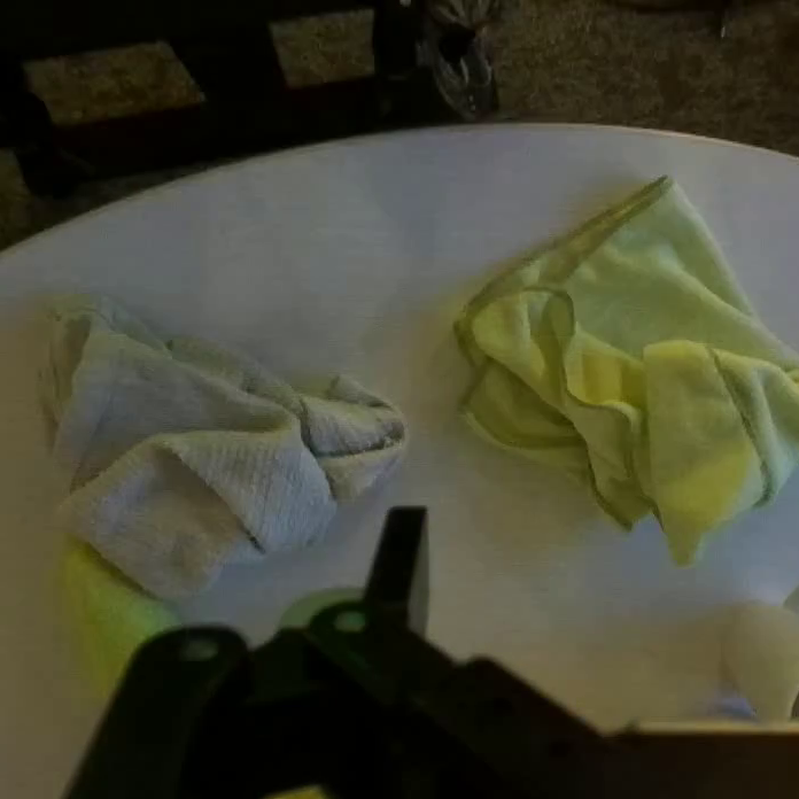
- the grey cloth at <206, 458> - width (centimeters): 14.9
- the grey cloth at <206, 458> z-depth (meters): 0.428
